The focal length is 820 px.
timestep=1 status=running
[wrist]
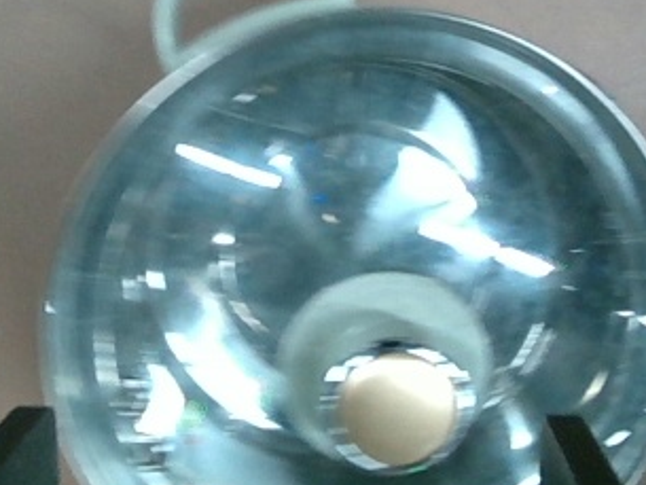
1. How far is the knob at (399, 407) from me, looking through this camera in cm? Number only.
24.2
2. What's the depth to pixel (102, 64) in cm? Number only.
40.5
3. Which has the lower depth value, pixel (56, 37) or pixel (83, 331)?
pixel (83, 331)
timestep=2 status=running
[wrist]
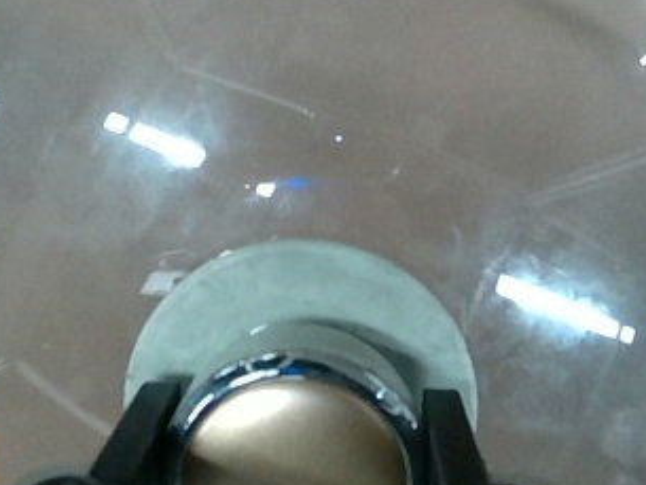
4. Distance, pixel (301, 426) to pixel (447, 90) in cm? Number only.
18.9
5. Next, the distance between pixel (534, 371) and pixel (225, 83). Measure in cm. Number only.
13.5
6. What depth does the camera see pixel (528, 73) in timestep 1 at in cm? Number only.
28.7
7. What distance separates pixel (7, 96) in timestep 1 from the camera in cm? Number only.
40.7
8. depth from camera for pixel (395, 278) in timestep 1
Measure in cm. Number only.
26.6
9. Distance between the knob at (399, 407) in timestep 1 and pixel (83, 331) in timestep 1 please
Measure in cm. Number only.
12.1
